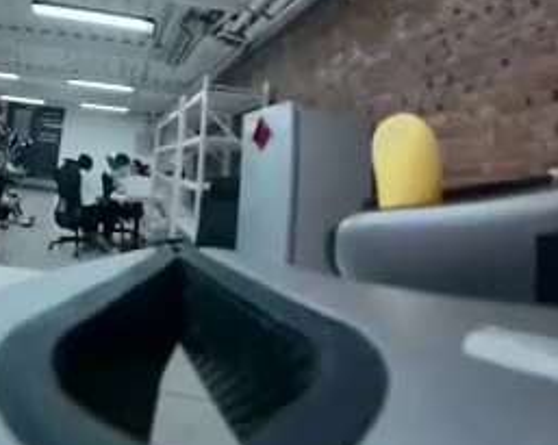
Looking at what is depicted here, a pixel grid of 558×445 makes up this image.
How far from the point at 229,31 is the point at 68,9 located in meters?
1.474

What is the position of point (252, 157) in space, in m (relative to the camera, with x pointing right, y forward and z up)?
(-0.128, 1.742, 0.335)

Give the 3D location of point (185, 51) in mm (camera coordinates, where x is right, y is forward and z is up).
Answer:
(-945, 3132, 1837)

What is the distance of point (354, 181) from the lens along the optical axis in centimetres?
166.8

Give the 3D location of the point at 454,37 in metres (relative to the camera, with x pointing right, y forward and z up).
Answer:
(0.800, 1.263, 0.690)

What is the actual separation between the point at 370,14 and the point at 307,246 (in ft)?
4.221

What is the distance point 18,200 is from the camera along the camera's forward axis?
359.1cm

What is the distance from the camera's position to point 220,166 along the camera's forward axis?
3.682 meters

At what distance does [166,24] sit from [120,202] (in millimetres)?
2171

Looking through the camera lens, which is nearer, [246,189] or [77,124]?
[246,189]

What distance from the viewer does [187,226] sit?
9.492 feet

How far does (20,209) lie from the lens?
3702 mm

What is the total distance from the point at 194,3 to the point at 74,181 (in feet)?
7.297

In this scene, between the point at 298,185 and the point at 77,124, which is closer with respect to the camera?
the point at 298,185

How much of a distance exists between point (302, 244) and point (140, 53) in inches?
135.26

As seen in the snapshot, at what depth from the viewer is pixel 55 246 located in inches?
127.11

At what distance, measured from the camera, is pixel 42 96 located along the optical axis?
3546mm

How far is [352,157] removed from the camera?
164.7 cm

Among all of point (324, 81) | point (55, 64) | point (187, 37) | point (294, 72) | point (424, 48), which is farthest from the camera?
point (55, 64)

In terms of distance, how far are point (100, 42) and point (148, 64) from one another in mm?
727

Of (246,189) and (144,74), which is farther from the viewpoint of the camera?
(144,74)

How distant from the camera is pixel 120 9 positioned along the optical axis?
249.8 cm

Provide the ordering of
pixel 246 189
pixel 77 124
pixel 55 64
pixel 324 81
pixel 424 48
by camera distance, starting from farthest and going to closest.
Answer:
pixel 77 124
pixel 55 64
pixel 324 81
pixel 246 189
pixel 424 48
